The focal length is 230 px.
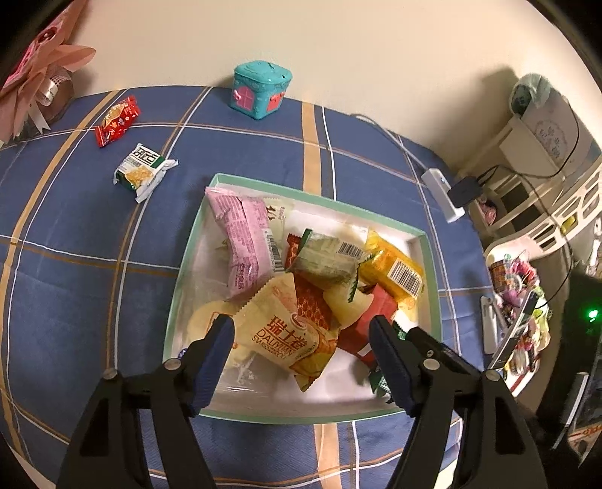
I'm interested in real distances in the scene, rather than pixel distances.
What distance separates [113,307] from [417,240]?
0.39 m

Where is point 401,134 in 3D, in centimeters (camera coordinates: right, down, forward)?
(25.2, -30.9, 47.7)

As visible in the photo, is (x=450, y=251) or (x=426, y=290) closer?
(x=426, y=290)

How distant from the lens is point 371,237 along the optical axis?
0.821ft

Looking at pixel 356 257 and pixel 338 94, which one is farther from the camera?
pixel 338 94

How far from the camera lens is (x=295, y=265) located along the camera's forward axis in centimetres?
21.0

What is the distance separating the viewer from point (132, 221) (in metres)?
0.21

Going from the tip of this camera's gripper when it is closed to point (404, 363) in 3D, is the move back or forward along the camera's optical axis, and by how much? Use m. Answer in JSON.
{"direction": "back", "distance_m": 0.058}

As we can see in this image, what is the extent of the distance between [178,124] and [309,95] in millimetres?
270

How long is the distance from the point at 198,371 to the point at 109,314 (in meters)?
0.18

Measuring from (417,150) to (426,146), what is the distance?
0.06m

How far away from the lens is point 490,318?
0.32 metres

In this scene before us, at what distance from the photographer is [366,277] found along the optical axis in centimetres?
24.9

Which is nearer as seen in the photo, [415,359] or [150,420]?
[415,359]

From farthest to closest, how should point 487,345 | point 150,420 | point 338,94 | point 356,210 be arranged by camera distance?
point 338,94, point 487,345, point 356,210, point 150,420

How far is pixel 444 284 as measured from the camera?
316 mm

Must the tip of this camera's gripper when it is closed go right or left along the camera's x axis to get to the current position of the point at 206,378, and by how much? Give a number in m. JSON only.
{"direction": "left", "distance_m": 0.033}

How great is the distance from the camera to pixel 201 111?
1.003 feet

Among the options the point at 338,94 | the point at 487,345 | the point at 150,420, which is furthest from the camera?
the point at 338,94

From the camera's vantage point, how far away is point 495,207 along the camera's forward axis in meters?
0.57

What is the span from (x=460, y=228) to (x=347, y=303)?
14.67 inches

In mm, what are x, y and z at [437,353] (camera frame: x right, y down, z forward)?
(91, 63, 126)

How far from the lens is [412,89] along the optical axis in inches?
14.23

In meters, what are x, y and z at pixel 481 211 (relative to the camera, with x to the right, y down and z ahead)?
(0.479, -0.124, 0.464)

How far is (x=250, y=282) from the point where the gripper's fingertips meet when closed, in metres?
0.06

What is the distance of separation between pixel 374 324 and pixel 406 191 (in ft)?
1.15

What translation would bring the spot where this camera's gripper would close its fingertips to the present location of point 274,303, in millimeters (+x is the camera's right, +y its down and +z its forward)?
(-17, -4, 25)
